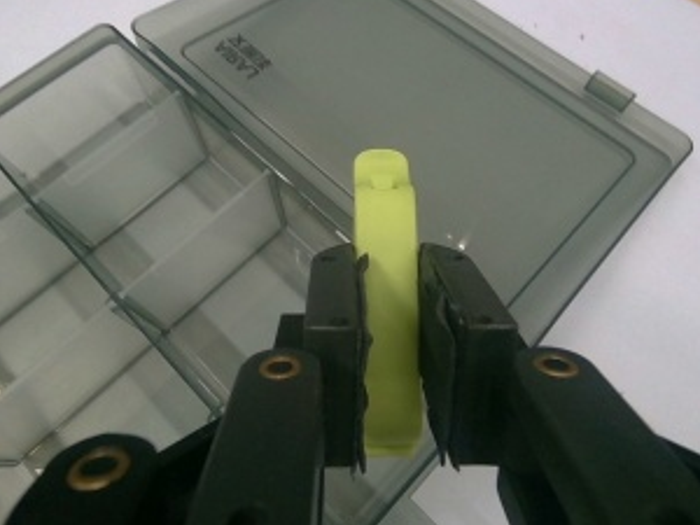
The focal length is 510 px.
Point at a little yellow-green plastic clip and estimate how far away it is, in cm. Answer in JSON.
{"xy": [386, 236], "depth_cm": 9.0}
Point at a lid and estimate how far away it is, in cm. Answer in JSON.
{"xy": [344, 64], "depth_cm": 23.2}
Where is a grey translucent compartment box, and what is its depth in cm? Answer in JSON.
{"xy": [89, 232], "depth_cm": 19.4}
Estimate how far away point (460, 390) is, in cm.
7.3
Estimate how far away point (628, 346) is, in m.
0.187
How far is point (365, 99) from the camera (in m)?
0.225
